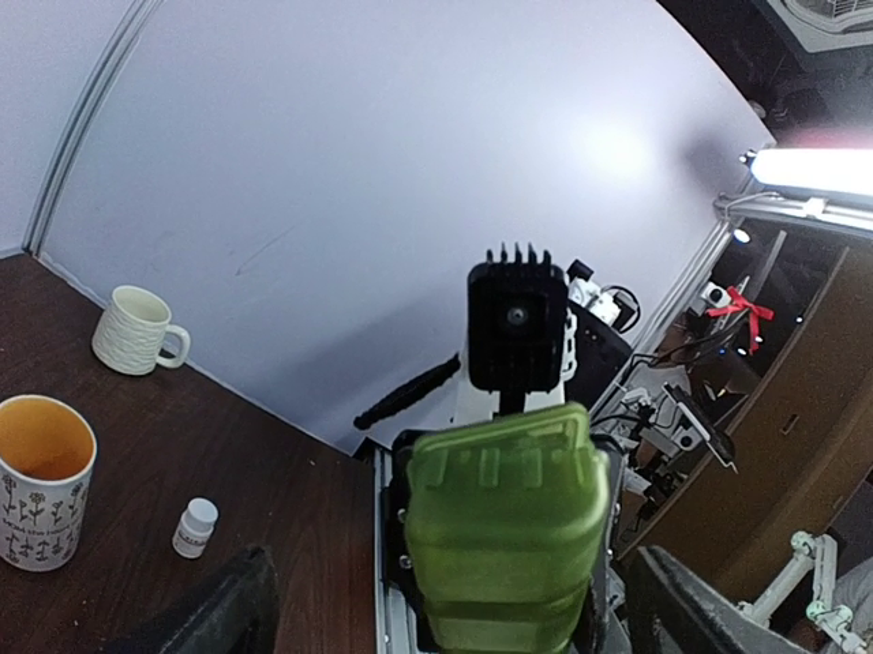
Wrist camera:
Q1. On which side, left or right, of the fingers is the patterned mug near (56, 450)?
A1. Left.

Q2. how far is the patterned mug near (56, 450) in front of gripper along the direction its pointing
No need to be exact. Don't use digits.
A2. Fourteen centimetres.

